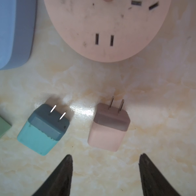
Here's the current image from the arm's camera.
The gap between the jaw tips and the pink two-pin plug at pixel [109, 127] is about 3.6 centimetres.
